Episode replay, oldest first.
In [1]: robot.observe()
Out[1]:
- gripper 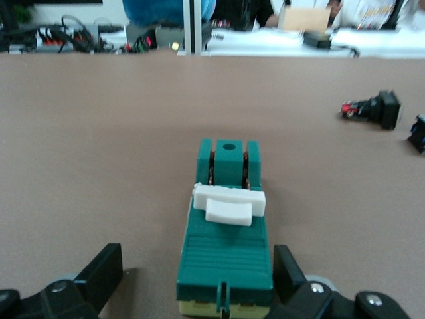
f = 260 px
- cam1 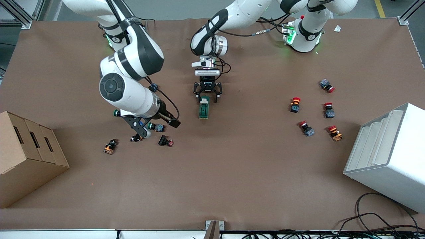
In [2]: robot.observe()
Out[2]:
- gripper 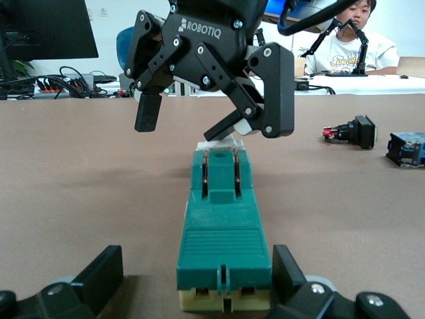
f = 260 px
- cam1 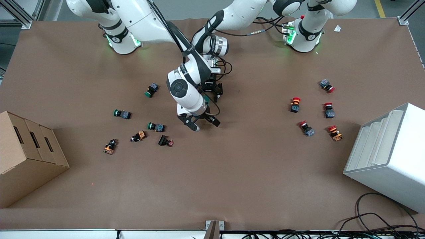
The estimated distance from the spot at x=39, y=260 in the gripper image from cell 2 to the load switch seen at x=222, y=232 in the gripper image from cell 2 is 12 centimetres.
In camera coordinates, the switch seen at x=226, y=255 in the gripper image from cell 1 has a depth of 13 centimetres.
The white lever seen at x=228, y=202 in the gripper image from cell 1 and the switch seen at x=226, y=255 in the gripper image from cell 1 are 3 centimetres apart.
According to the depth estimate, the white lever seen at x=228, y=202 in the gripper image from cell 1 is 14 centimetres from the camera.
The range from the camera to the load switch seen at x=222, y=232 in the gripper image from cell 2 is 14 centimetres.
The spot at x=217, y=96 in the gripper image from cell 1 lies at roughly 41 centimetres from the camera.
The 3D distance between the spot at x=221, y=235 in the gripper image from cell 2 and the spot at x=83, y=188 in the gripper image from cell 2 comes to 17 centimetres.
